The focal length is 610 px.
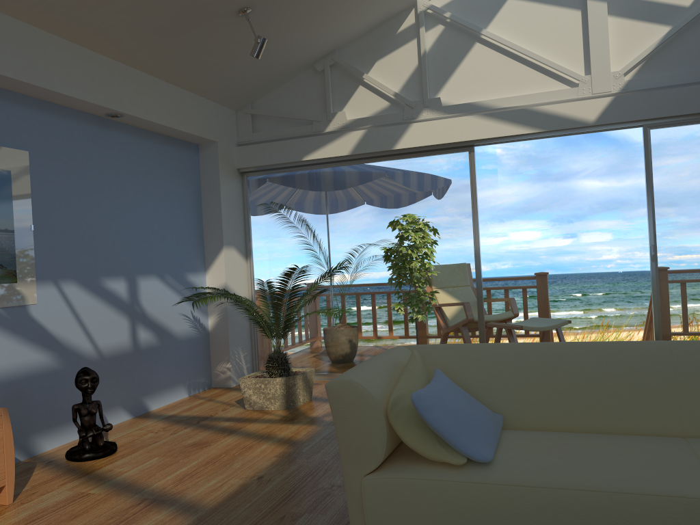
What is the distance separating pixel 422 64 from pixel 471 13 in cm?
57

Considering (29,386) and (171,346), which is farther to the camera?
(171,346)

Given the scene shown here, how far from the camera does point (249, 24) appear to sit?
446 centimetres

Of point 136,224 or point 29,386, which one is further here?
point 136,224

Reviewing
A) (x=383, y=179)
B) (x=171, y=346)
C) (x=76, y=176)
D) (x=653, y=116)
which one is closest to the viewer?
(x=76, y=176)

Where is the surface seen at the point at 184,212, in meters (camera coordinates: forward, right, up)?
(5.23, -1.42, 0.43)

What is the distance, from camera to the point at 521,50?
4.85 metres

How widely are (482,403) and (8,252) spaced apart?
282 cm

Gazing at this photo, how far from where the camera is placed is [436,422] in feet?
6.74

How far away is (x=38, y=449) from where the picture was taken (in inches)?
145

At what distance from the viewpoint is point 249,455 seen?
3421mm

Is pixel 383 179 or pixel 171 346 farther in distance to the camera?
pixel 383 179

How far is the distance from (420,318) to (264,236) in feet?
6.45

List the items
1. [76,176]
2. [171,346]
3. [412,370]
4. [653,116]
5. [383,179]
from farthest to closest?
[383,179] → [171,346] → [653,116] → [76,176] → [412,370]

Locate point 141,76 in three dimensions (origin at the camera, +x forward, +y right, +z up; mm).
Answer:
(4469, -1539, 1373)

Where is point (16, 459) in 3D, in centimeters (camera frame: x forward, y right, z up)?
(354, -194, -115)

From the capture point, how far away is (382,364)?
7.97 feet

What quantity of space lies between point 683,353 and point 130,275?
3663 mm

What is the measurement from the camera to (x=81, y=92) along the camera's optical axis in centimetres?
390

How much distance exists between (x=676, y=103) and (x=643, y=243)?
672 cm

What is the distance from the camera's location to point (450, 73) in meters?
5.11

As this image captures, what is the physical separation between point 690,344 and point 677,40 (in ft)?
10.1

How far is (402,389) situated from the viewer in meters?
2.21
